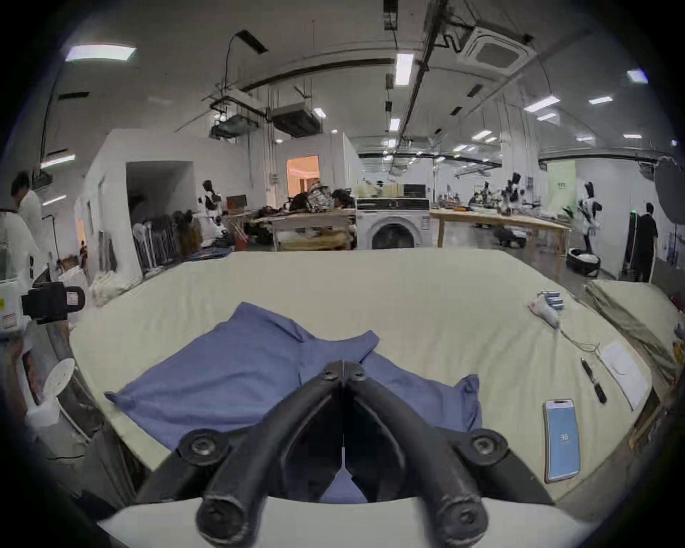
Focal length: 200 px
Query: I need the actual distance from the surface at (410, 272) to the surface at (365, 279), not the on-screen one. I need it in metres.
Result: They're about 0.191 metres apart.
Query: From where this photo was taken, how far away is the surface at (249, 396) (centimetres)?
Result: Roughly 28.6 centimetres.
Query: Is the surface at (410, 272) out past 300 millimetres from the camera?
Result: Yes.
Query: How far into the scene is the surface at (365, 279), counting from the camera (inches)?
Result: 28.6 inches, roughly.
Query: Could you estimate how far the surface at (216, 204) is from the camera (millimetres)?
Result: Maybe 3425 millimetres.
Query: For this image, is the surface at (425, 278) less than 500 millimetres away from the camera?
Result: No.
